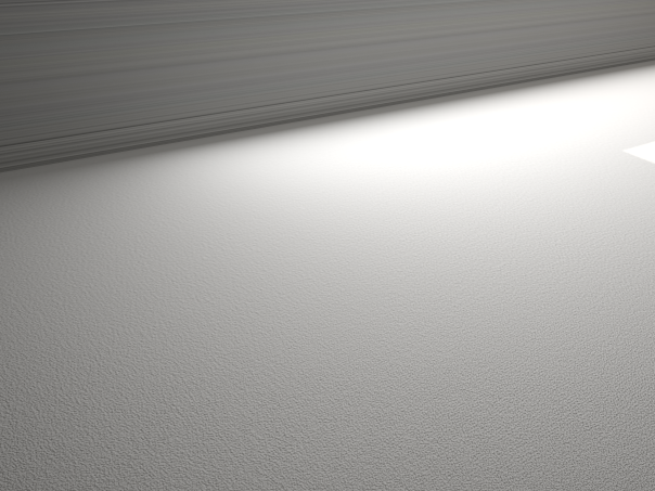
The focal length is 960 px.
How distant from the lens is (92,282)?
2.61 m

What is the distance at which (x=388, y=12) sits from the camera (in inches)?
173

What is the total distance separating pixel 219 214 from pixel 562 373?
1.30m

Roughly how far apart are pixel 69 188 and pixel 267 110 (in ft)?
3.56

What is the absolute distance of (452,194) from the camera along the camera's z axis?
134 inches

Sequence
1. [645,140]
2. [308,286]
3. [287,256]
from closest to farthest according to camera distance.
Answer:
[308,286]
[287,256]
[645,140]

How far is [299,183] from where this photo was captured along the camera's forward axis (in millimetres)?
3440

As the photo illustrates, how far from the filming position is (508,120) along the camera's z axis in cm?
444

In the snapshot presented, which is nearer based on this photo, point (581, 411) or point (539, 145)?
point (581, 411)

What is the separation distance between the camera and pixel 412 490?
185cm

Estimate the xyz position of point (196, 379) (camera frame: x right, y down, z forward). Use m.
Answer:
(-0.28, 0.29, 2.18)

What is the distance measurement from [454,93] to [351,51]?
804 mm

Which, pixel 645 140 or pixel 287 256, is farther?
pixel 645 140

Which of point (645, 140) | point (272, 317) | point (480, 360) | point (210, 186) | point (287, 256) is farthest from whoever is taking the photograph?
point (645, 140)

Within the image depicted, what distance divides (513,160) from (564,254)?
96cm

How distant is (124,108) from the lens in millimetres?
3627

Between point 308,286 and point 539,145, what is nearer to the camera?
point 308,286

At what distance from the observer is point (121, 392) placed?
211 centimetres

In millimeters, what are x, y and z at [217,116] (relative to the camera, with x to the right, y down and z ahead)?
(-453, -529, 3929)

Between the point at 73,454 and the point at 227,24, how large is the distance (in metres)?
2.29

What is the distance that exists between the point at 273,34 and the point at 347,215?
1166 millimetres

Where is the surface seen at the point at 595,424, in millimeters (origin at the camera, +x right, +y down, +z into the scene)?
(568, 374, 2081)

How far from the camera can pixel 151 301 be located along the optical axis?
8.26ft
